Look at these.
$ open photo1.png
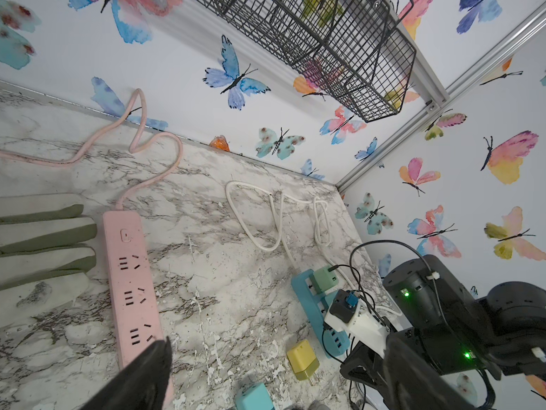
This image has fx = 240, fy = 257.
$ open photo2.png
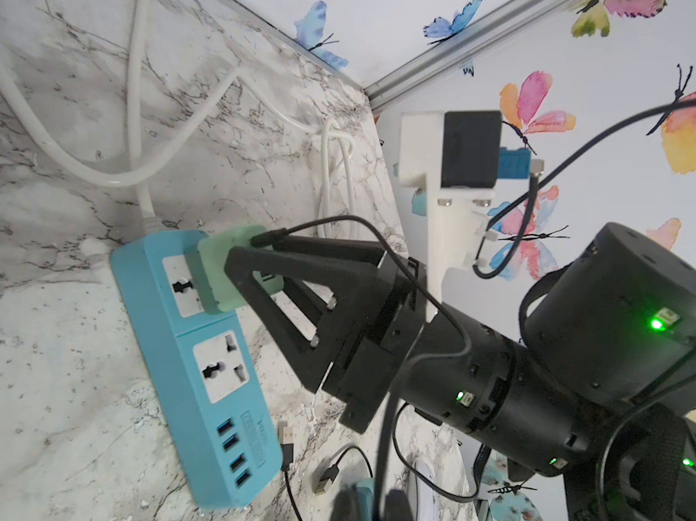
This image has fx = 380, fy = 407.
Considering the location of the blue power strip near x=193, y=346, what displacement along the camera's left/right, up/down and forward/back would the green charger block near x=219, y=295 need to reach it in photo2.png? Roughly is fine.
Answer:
2 centimeters left, 3 centimeters down, 0 centimeters forward
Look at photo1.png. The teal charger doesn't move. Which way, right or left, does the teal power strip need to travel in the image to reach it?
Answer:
Left
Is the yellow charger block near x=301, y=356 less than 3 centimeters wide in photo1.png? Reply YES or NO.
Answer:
NO
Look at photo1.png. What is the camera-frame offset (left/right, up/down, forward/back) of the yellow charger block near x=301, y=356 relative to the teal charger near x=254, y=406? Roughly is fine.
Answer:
7 centimeters right, 1 centimeter up, 8 centimeters forward
